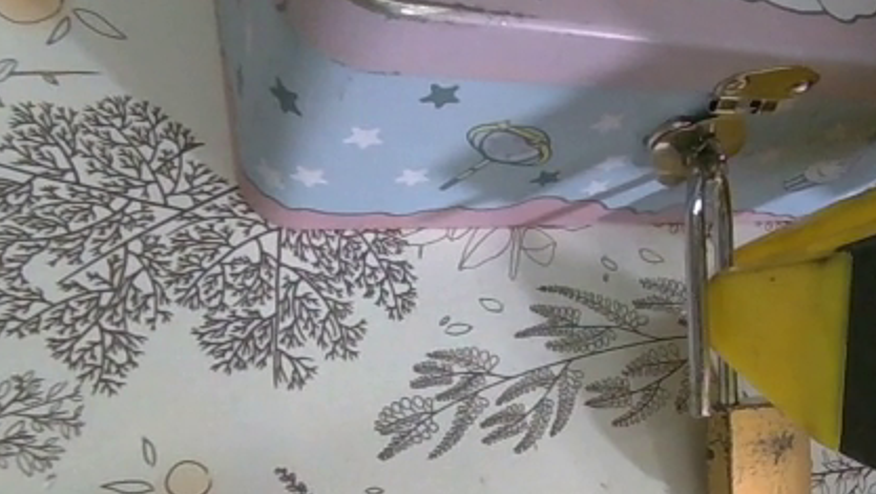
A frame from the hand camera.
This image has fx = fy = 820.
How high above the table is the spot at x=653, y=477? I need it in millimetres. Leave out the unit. 0
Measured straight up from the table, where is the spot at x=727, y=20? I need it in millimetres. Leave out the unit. 74
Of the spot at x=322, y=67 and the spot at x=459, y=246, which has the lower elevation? spot at x=459, y=246
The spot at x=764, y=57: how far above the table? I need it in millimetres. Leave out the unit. 73
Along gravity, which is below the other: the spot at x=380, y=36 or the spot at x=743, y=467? spot at x=743, y=467
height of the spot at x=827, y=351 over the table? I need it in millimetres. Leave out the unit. 61
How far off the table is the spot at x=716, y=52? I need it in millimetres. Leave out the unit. 74
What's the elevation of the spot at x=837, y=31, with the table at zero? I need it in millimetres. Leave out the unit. 75
